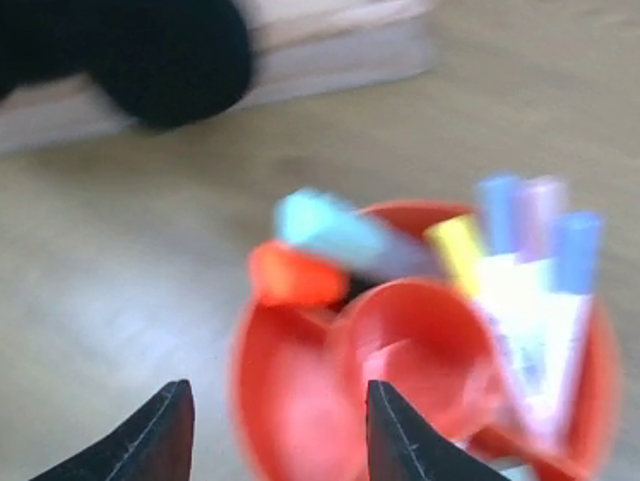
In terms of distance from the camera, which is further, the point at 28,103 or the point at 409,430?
the point at 28,103

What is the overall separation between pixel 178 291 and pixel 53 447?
0.11 meters

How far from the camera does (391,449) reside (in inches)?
4.09

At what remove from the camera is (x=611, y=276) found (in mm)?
363

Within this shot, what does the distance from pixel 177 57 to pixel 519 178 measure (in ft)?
0.67

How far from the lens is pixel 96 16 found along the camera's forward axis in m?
0.26

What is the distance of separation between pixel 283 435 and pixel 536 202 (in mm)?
146

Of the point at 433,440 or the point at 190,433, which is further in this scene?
the point at 190,433

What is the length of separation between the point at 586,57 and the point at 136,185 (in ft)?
0.93

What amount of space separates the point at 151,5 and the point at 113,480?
219mm

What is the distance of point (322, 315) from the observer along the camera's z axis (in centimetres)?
27.3

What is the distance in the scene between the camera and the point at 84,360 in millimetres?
377

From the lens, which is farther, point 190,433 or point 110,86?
point 110,86

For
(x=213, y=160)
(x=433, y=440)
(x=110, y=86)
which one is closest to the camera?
(x=433, y=440)

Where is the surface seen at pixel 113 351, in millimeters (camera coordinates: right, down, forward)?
(-118, 64, 377)

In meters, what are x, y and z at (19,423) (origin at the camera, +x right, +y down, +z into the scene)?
(-0.170, 0.103, 0.367)

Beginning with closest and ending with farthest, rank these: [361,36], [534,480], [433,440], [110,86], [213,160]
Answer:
1. [433,440]
2. [534,480]
3. [110,86]
4. [361,36]
5. [213,160]

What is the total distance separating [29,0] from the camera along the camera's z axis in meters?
0.24

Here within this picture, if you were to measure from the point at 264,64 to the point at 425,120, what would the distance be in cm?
10.0

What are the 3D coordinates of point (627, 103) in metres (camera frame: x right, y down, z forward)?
(0.178, -0.079, 0.401)

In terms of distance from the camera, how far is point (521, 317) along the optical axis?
0.853 feet

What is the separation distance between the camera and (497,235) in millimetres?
258

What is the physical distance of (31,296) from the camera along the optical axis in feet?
1.30
